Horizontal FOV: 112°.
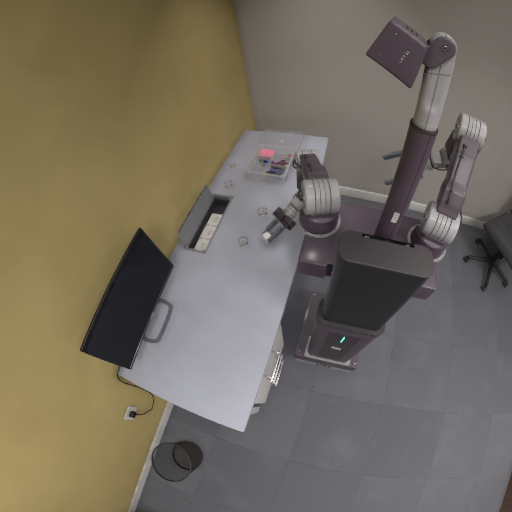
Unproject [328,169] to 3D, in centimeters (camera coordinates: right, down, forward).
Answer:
(64.4, -76.9, 218.3)

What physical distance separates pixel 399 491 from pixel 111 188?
2.322 meters

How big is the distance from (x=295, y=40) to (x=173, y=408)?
2629 millimetres

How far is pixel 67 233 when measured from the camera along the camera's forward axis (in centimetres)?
69.0

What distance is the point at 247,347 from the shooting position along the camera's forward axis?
1.016m

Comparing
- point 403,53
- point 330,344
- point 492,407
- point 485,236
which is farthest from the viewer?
point 485,236

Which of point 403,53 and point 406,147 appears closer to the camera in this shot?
point 403,53

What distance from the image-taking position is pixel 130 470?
1.117 metres

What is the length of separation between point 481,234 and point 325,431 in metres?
2.300

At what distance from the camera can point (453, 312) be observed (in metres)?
1.616

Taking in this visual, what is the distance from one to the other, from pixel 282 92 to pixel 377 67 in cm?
72.5

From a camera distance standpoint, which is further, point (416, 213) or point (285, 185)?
point (416, 213)

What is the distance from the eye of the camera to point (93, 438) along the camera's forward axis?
846mm

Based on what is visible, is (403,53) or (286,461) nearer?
(403,53)

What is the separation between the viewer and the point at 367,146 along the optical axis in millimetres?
1835

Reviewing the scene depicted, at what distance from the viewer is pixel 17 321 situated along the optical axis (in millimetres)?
532

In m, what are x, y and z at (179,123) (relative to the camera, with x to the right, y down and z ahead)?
(-0.367, -0.635, 1.110)

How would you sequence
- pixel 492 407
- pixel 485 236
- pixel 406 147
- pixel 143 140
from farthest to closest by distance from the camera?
pixel 485 236 > pixel 492 407 > pixel 143 140 > pixel 406 147

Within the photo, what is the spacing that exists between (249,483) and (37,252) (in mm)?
1715

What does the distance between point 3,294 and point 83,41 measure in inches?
31.21

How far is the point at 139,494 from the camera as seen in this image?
3.865 ft

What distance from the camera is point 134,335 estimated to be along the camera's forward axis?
0.932 m

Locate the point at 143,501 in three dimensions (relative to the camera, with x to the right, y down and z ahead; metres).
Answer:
(-0.808, 1.763, 1.163)
